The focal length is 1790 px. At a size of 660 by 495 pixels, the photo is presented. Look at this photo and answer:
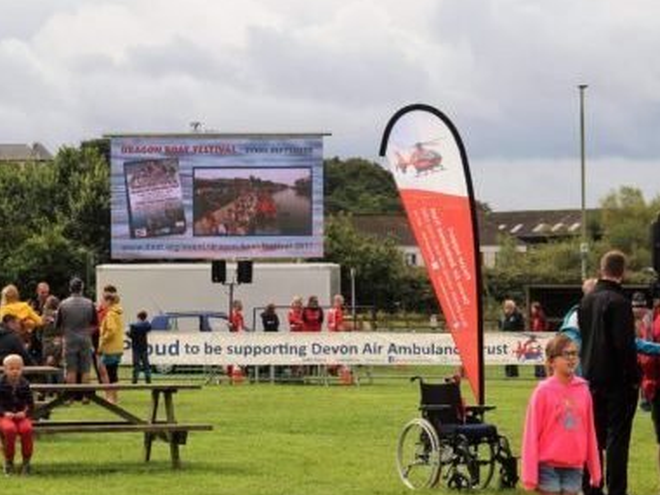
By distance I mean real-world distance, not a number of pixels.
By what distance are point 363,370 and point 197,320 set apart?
575 centimetres

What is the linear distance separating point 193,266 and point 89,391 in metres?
30.3

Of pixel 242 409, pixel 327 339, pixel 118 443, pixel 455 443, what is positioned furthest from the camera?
pixel 327 339

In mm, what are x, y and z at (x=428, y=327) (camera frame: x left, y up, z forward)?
(-3009, -2450, 54787)

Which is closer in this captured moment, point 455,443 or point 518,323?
point 455,443

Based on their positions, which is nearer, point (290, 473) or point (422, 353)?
point (290, 473)

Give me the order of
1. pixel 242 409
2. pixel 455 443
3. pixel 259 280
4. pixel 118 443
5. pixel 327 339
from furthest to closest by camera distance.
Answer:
pixel 259 280 → pixel 327 339 → pixel 242 409 → pixel 118 443 → pixel 455 443

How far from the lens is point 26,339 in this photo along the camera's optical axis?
26143 millimetres

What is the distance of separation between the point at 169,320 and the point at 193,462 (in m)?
26.9

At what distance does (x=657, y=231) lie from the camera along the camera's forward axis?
15.1m

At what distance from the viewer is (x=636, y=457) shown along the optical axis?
19.5 metres

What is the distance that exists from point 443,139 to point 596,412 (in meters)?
3.27

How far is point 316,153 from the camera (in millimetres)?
50381

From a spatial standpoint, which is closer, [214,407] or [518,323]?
[214,407]

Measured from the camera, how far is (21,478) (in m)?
16.8

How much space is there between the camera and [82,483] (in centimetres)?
1634

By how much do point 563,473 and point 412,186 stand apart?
21.1ft

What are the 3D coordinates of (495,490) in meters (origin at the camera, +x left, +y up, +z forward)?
(-1.44, -2.12, 15.58)

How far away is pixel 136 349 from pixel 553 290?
17.0 meters

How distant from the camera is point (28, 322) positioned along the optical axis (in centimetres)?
2530

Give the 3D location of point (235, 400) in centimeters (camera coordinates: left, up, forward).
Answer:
(162, -262, 3063)

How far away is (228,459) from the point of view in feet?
62.0

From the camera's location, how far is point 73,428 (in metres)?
17.7
